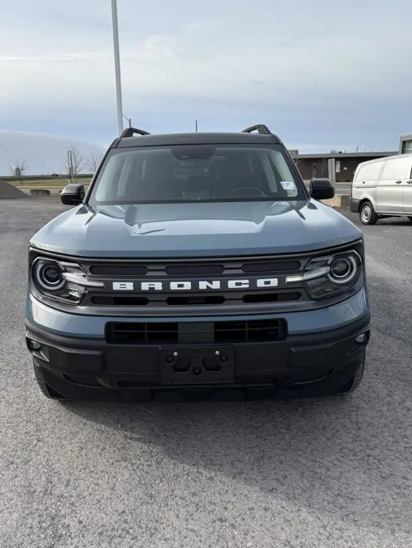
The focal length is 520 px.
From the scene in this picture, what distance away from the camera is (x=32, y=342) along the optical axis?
2.80m

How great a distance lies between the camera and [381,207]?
13848mm

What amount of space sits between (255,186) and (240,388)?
1.89m

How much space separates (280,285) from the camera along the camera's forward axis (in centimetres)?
259

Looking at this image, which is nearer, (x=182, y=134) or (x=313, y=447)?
(x=313, y=447)

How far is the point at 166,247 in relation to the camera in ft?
8.46

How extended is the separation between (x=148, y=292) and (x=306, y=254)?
815mm

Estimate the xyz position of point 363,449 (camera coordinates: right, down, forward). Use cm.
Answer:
(86, 96, 288)

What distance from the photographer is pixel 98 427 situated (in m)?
3.16

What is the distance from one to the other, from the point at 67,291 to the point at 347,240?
4.93ft

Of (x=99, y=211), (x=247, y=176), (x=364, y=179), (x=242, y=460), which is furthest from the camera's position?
(x=364, y=179)

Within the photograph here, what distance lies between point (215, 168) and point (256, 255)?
72.8 inches

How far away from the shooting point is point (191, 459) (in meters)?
2.83

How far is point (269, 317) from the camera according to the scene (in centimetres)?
256

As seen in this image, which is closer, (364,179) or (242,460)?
(242,460)

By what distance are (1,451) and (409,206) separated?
1238 cm

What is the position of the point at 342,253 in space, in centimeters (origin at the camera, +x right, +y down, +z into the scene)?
(72, -11, 276)

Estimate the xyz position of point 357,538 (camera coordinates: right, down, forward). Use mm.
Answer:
(645, 1124, 2244)

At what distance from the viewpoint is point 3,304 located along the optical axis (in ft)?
19.5

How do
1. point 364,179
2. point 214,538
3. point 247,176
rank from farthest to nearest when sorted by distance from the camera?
point 364,179, point 247,176, point 214,538

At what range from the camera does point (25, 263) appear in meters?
8.69

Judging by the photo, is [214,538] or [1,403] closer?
[214,538]

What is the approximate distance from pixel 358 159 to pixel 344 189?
26.6 meters
